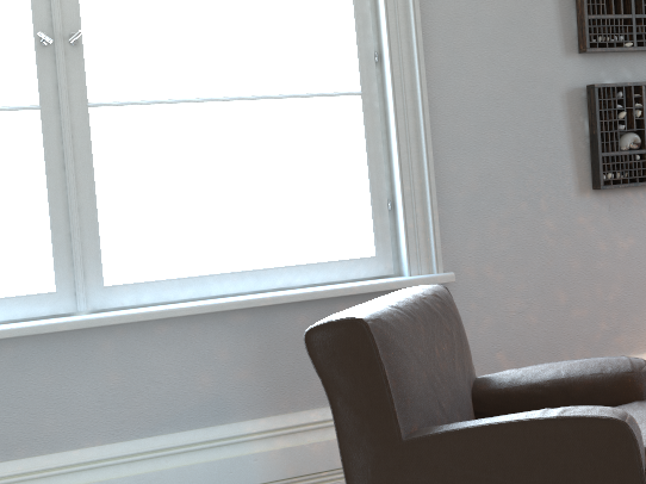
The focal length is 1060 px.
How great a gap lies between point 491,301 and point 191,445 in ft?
4.04

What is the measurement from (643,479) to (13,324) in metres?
1.99

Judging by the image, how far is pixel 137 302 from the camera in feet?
11.7

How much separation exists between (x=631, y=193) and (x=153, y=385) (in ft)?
6.65

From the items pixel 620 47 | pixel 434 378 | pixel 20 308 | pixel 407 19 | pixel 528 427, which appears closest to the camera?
pixel 528 427

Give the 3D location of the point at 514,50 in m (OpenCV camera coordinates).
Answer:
(0.74, -0.74, 4.01)

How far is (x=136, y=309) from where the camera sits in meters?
3.51

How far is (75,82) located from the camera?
11.4 ft

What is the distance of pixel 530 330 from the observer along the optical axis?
13.2ft

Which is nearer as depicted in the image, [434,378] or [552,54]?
[434,378]

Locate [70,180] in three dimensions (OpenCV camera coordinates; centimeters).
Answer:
(-82, -20, 347)

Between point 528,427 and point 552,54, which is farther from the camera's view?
point 552,54

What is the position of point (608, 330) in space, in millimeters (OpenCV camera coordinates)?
(1131, 352, 4154)

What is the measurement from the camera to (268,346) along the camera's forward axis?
12.1ft

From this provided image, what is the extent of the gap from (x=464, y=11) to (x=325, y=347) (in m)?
1.88

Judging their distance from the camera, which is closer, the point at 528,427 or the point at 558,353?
the point at 528,427

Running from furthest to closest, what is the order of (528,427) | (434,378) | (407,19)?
1. (407,19)
2. (434,378)
3. (528,427)

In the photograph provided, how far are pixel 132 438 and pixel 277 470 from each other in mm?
499

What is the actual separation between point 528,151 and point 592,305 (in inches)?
26.1

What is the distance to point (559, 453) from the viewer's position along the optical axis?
2.33 metres

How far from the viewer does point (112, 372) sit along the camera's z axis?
3.49m

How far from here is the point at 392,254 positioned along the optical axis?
3.90 meters

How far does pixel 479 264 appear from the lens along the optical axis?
13.0ft
